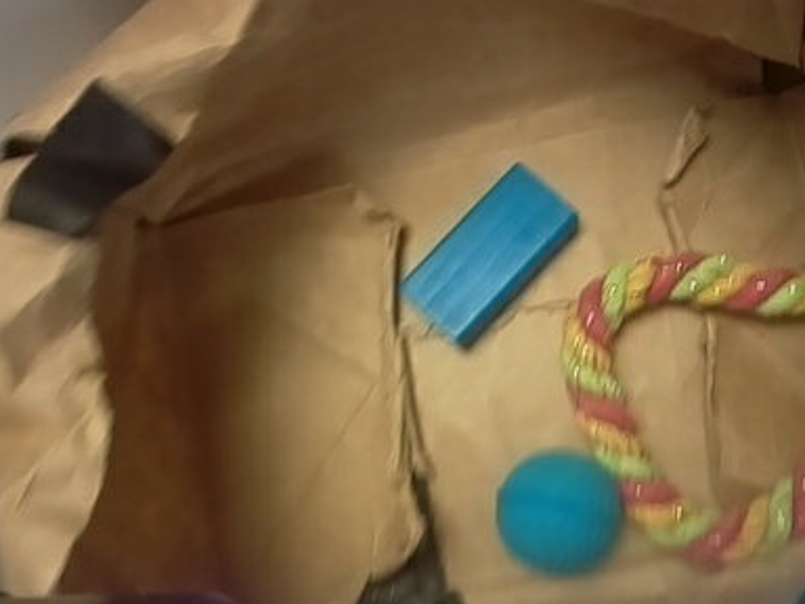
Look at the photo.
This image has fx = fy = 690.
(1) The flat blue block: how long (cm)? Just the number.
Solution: 6.2
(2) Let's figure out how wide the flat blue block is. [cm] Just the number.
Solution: 3.2
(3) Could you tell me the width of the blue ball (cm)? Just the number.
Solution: 4.0
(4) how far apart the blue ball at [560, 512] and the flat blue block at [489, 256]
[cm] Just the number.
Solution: 9.0
